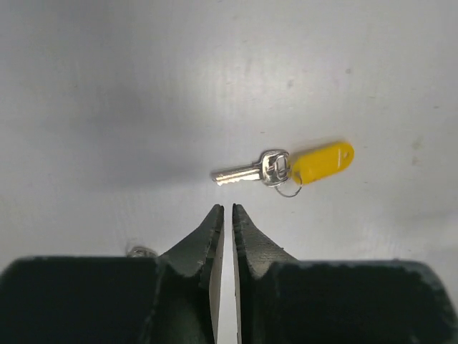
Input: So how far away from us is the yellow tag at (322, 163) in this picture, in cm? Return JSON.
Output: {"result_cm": 18.9}
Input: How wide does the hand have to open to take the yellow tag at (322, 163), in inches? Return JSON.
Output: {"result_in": 0.8}
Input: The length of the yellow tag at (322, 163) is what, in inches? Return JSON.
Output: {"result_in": 1.8}
